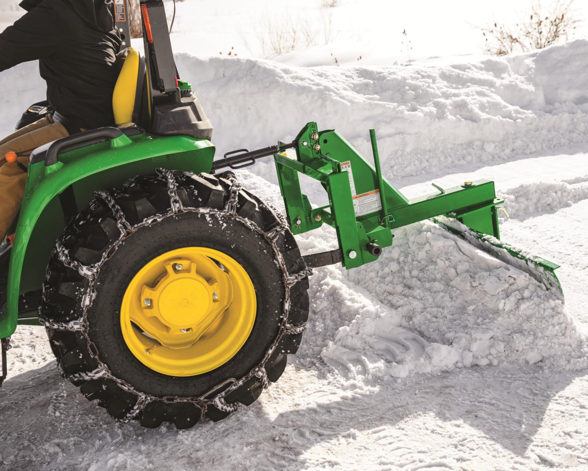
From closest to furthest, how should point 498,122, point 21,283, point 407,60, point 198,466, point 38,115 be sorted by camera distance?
point 198,466 → point 21,283 → point 38,115 → point 498,122 → point 407,60

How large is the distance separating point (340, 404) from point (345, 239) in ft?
2.78

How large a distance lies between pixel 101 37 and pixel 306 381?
191 cm

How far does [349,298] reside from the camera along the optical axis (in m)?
3.39

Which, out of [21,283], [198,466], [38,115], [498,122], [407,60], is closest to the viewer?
[198,466]

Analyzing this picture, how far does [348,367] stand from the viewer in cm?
296

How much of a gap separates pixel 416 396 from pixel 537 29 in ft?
26.4

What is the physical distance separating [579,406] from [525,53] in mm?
5766

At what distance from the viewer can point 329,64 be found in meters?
9.48

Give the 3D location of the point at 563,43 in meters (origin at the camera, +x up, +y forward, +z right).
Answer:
(2.41, 7.22, 3.37)

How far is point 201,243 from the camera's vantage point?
7.97 feet

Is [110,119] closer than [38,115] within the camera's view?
Yes

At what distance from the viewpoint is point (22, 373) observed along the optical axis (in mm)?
3225

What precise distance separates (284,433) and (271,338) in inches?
16.3

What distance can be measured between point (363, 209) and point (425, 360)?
3.05 feet

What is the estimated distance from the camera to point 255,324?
8.58ft

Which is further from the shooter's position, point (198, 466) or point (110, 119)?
point (110, 119)

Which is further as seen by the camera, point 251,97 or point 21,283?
point 251,97

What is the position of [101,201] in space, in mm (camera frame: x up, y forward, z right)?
(143, 2400, -802)

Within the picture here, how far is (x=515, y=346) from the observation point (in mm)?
2934

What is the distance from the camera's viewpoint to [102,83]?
2.67m

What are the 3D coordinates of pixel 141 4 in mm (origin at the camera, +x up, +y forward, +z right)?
(980, 2447, -647)

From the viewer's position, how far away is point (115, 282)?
234 cm
